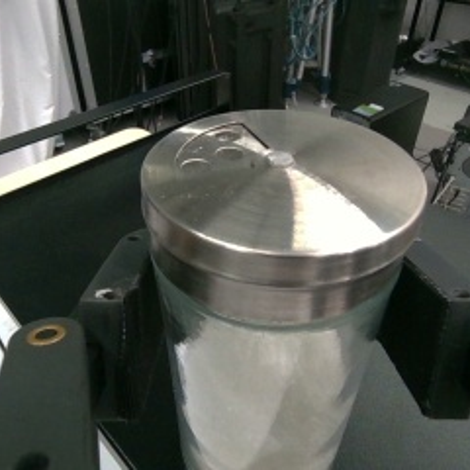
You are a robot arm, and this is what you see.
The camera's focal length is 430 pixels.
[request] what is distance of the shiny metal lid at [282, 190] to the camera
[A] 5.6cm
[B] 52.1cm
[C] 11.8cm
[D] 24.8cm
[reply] A
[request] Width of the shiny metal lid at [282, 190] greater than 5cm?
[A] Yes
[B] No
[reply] B
